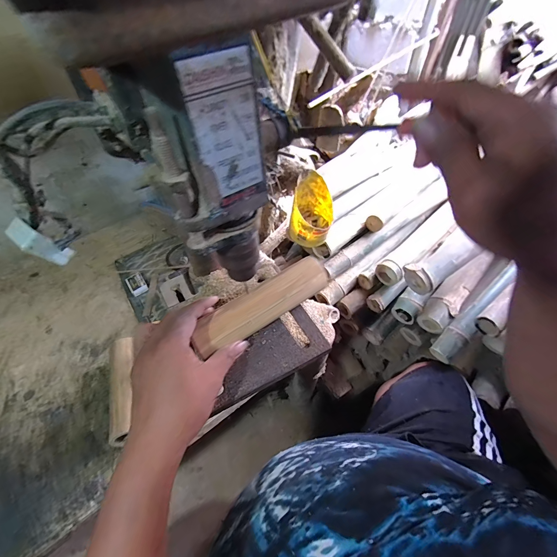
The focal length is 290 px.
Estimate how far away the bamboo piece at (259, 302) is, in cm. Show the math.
Edges: (192, 347), (323, 265)
Physical size: about 18.6 cm
Size in pixels = sqrt((323 - 192)^2 + (347 - 265)^2) = 155 px
Depth = focal length * physical size / size in pixels = 290 * 18.6 / 155 = 34.8 cm
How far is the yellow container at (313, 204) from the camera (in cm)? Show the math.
Edges: (316, 171), (303, 247)
Physical size: about 16.5 cm
Size in pixels = sqrt((316 - 303)^2 + (247 - 171)^2) = 77 px
Depth = focal length * physical size / size in pixels = 290 * 16.5 / 77 = 62.1 cm
